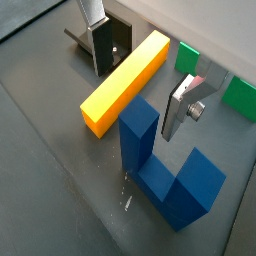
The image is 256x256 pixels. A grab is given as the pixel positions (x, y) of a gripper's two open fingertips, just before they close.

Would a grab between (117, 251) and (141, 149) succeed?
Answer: No

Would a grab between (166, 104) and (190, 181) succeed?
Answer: No

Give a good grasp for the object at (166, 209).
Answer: [[156, 224], [182, 136]]

